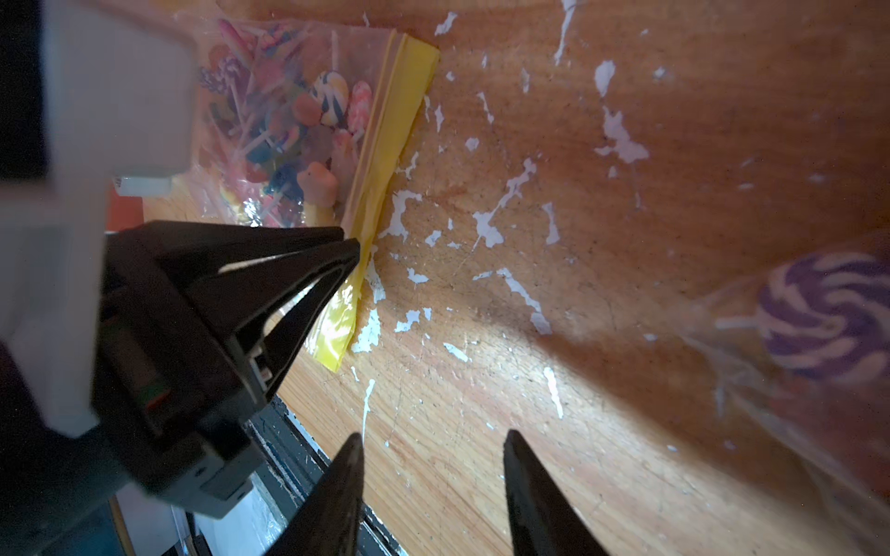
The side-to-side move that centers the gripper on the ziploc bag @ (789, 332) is 83 mm right.
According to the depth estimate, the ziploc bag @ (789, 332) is 74 mm from the camera.
